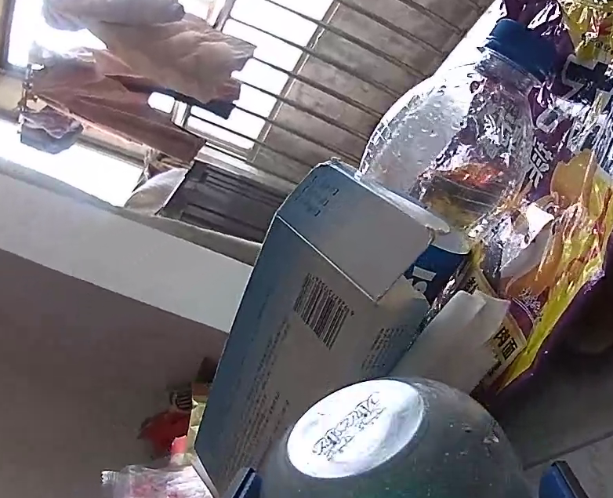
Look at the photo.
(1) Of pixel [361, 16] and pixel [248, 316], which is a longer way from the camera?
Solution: Pixel [361, 16]
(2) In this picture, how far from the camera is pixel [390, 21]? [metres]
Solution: Approximately 2.11 m
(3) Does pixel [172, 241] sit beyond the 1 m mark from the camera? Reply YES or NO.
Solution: YES
